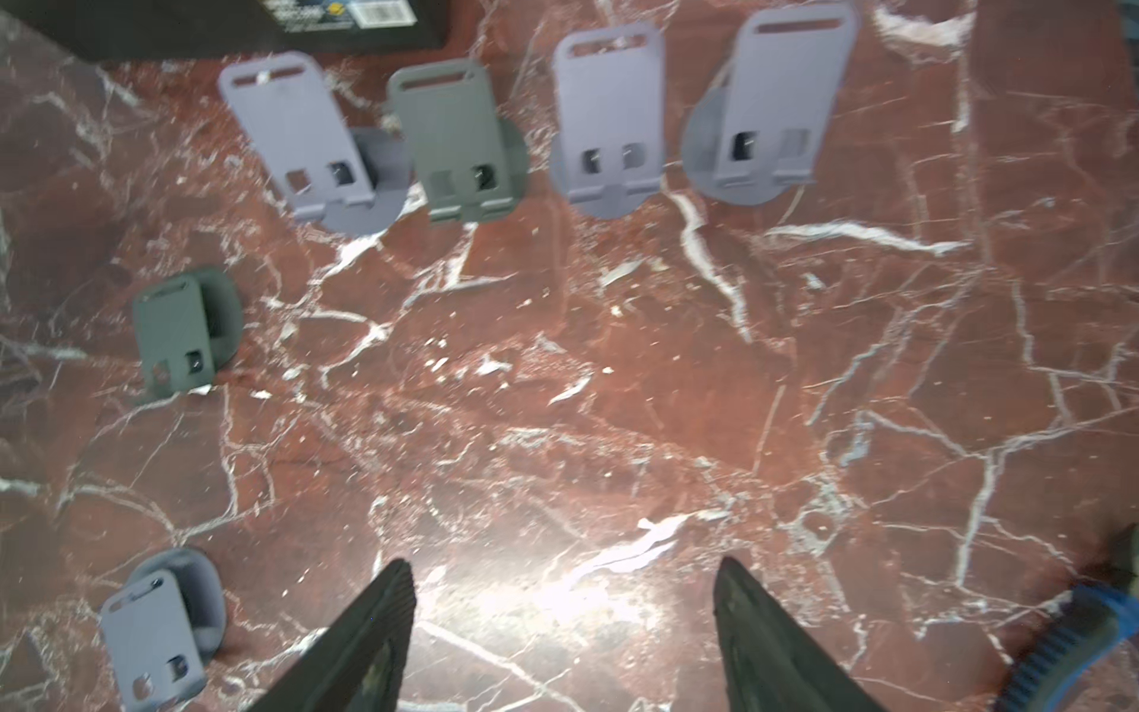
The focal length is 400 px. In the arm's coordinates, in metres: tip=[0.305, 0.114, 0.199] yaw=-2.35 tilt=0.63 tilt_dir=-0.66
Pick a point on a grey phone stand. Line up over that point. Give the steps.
Grey phone stand: pixel (341, 174)
Where the gripper would land: (584, 476)
Error right in the picture ≈ -0.159 m
Error up in the picture ≈ 0.186 m
Picture right, in the arm's axes = (cos(yaw), sin(yaw)) = (cos(-2.35), sin(-2.35)) = (-0.703, -0.711)
Picture up, in the arm's axes = (-sin(yaw), cos(yaw)) = (0.711, -0.703)
Move = error right · picture right + error up · picture up = -0.159 · (-0.703, -0.711) + 0.186 · (0.711, -0.703) = (0.244, -0.018) m
New position = tip + move = (0.305, 0.114) + (0.244, -0.018) = (0.549, 0.096) m
Length of the move = √(0.244² + (-0.018)²) = 0.245 m
Already lined up (within 0.02 m)? 0.245 ≥ 0.02, so no
